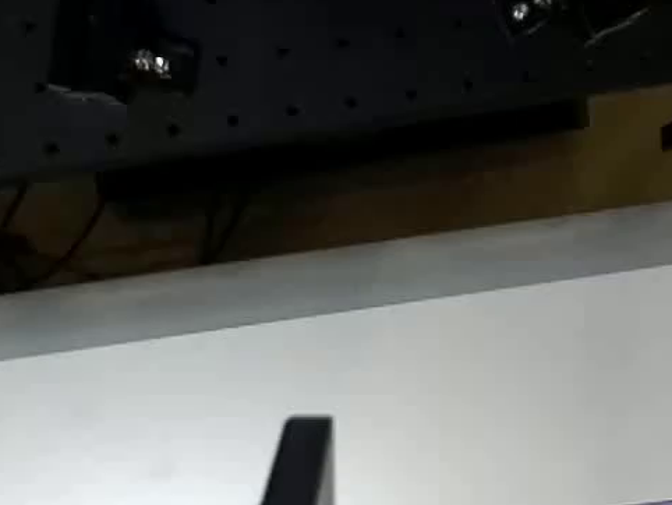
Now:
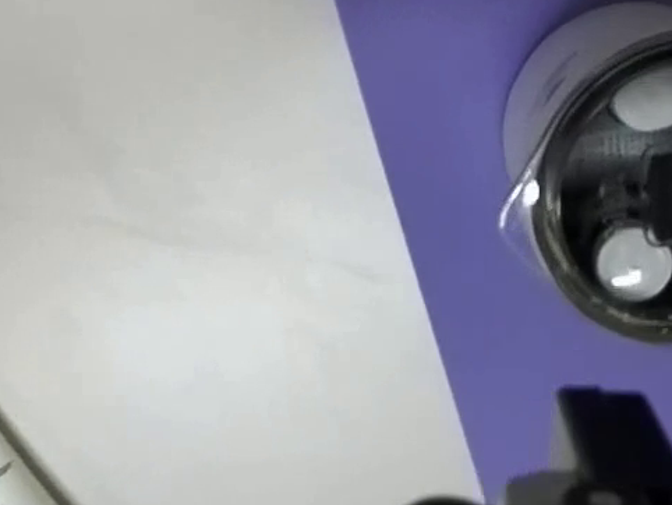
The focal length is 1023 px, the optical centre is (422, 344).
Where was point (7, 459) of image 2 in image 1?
out of view
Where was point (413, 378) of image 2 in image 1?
out of view
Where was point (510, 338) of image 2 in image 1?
out of view
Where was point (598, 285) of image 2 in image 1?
out of view
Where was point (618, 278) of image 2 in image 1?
out of view
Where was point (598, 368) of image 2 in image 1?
out of view
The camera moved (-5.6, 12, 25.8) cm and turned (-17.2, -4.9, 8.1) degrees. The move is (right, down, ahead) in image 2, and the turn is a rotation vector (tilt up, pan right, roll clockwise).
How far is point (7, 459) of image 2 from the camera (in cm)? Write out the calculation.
In image 1: out of view, so can't triangulate
Depth by eye ≈ 39.8 cm
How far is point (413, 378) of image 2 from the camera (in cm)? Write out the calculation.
In image 1: out of view, so can't triangulate
Depth by eye ≈ 39.7 cm
